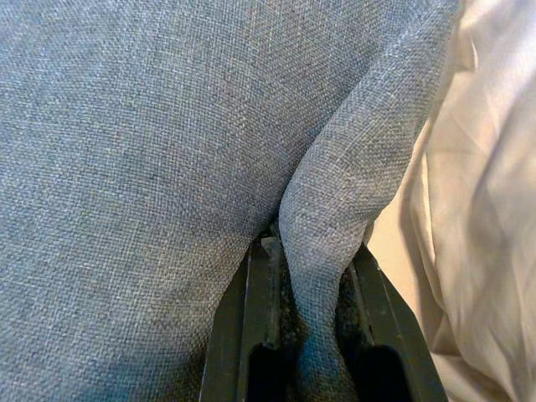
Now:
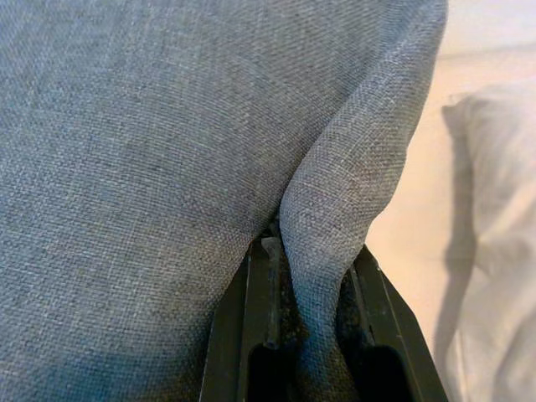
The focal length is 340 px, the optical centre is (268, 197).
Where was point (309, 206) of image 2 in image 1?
moved
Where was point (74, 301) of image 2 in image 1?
moved
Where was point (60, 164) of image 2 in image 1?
moved
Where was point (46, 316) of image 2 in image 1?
moved
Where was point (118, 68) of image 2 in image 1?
moved
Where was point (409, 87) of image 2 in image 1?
moved
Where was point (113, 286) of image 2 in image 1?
moved
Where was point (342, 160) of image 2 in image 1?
moved
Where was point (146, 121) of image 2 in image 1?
moved
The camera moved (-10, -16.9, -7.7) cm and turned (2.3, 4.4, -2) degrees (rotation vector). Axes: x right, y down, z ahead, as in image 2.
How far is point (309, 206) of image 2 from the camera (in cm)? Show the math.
In image 1: it moved, so can't triangulate
Depth by eye ~ 7.7 cm
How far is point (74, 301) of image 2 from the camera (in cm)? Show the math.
In image 1: it moved, so can't triangulate
Depth by eye ~ 7.2 cm
